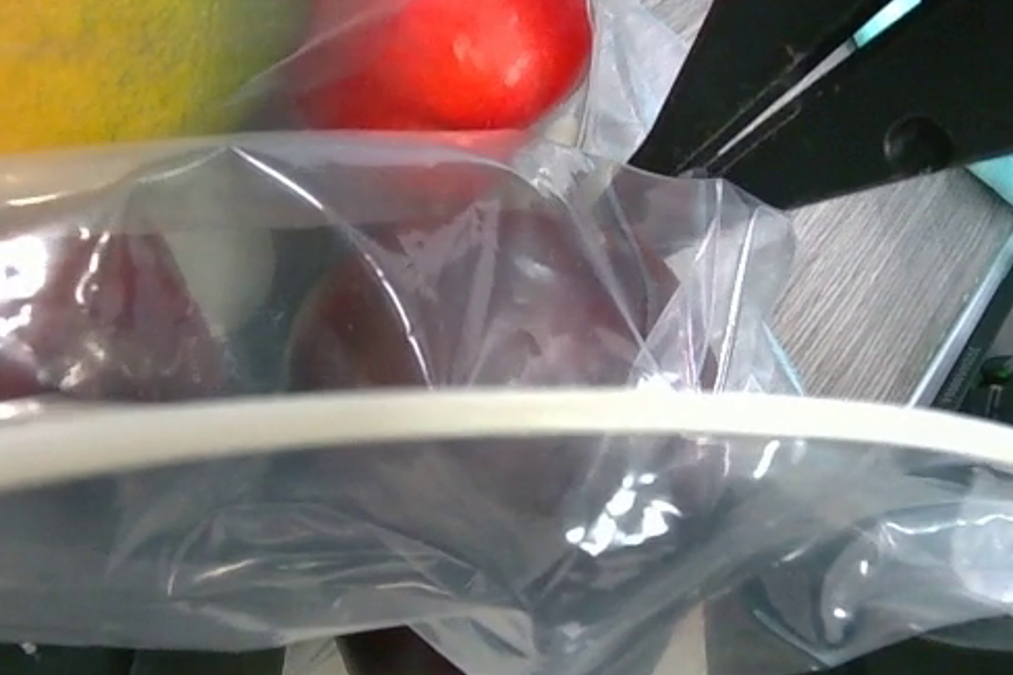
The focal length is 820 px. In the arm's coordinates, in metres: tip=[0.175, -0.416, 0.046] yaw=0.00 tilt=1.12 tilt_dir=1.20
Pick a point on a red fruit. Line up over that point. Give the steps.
Red fruit: pixel (451, 15)
Spot straight below the gripper: (409, 465)
Error right in the picture ≈ -0.025 m, after correcting for the viewing angle (in raw pixels, the point is right of the landing spot)
Error up in the picture ≈ 0.069 m
Picture right, in the arm's axes = (cos(yaw), sin(yaw)) = (cos(0.00), sin(0.00)) = (1.000, 0.000)
Picture up, in the arm's axes = (-sin(yaw), cos(yaw)) = (0.000, 1.000)
Move = error right · picture right + error up · picture up = -0.025 · (1.000, 0.000) + 0.069 · (0.000, 1.000) = (-0.025, 0.069) m
New position = tip + move = (0.175, -0.416) + (-0.025, 0.069) = (0.150, -0.347) m
Length of the move = √((-0.025)² + 0.069²) = 0.073 m
Lined up before the move (within 0.02 m)? 0.073 ≥ 0.02, so no
